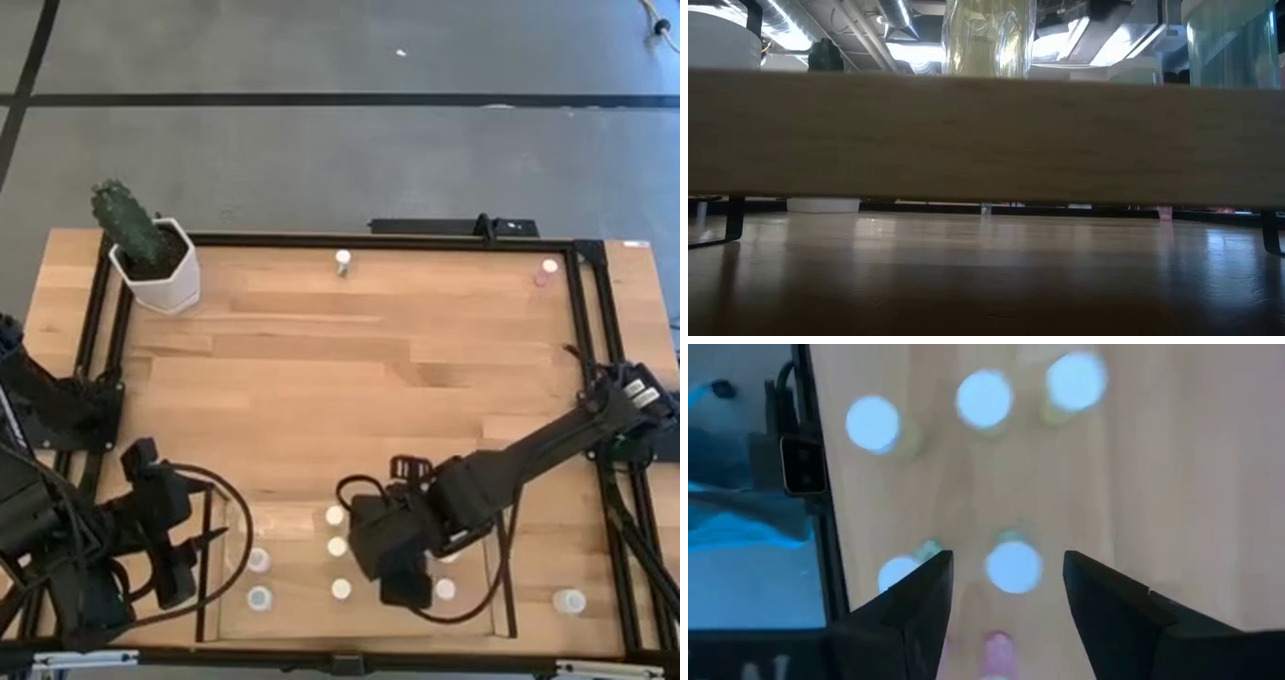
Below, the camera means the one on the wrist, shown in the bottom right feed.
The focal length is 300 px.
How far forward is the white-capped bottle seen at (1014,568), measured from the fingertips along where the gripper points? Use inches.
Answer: 1.3
